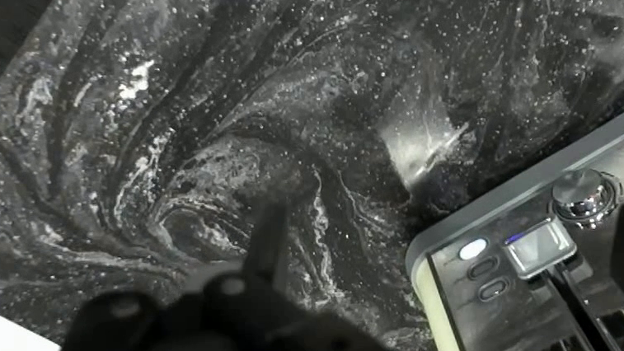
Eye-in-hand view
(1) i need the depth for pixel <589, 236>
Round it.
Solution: 31 cm.
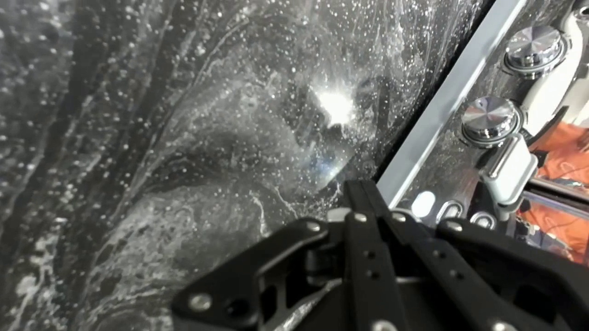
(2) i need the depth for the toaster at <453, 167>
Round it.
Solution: 21 cm.
